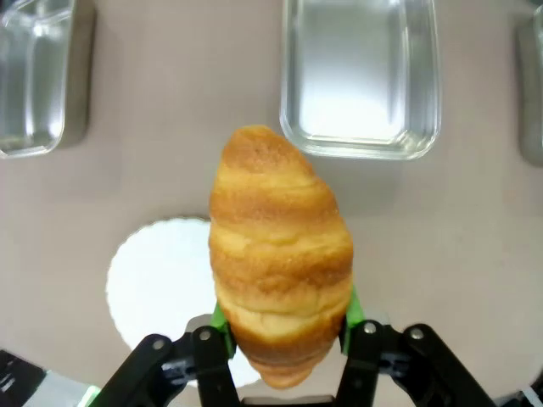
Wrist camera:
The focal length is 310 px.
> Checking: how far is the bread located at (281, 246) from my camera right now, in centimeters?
That's 9.9 centimeters.
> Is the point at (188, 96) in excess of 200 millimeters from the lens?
yes
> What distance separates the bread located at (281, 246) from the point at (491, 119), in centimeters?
My estimate is 30.3 centimeters.
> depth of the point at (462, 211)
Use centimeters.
It's 28.5 centimeters away.
